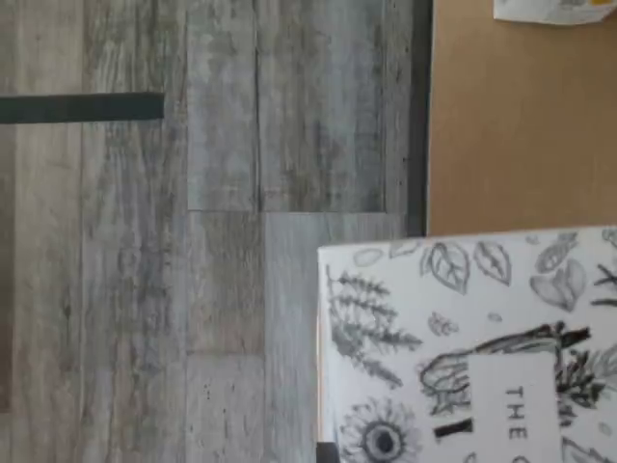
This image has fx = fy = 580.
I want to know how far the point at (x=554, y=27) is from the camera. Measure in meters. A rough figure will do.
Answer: 0.32
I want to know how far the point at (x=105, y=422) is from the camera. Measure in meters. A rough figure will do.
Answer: 0.40
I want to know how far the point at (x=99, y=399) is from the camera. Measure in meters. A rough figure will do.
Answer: 0.40
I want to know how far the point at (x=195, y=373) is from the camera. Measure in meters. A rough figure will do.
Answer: 0.39
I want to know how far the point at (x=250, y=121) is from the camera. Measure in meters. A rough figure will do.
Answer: 0.39
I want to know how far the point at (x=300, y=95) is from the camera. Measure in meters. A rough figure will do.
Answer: 0.39
